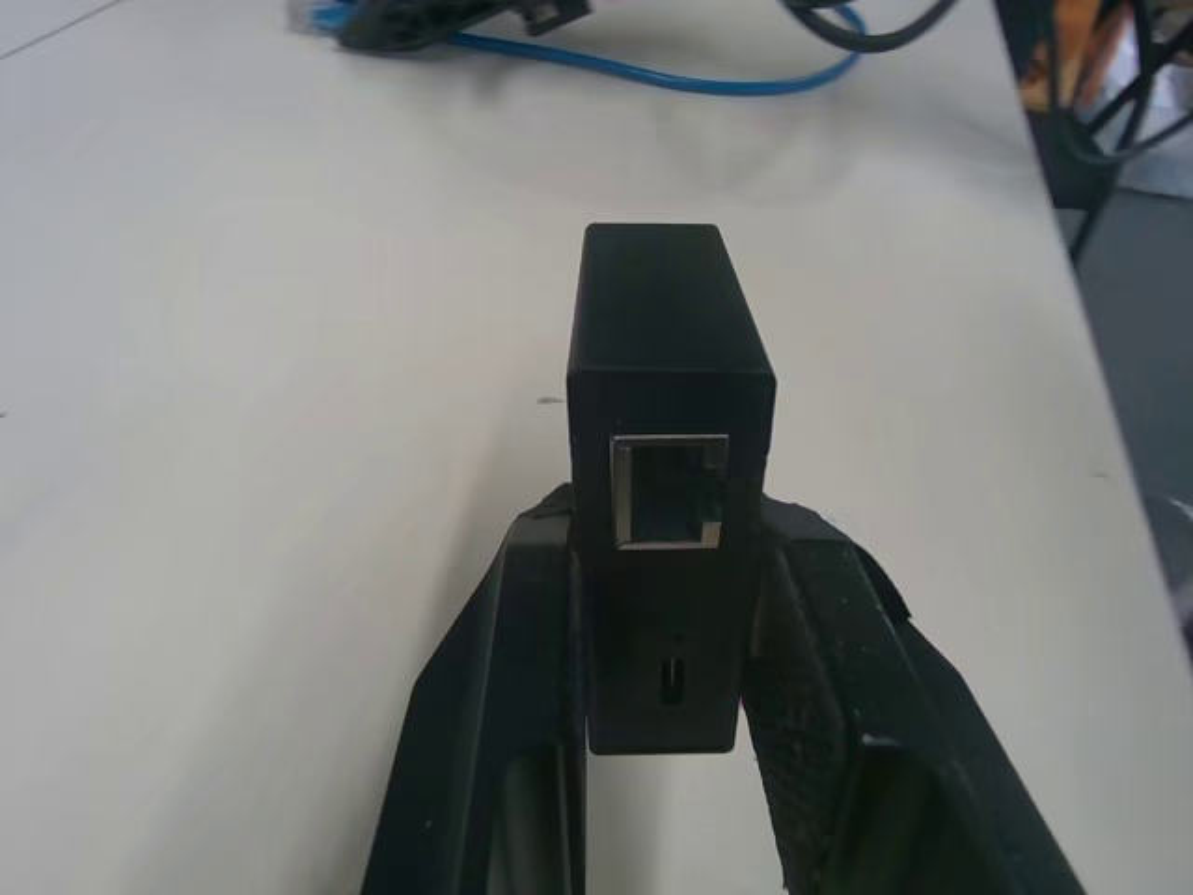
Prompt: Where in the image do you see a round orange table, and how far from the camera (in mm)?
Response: I can't answer that: there isn't a round orange table in the photo.

Prompt: What gripper opening do I need for the small black box (mm)? Tell me briefly.
Response: Measured across, the small black box comes to 19 mm.

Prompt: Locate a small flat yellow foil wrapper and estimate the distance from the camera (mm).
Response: I can't answer that: there isn't a small flat yellow foil wrapper in the photo.

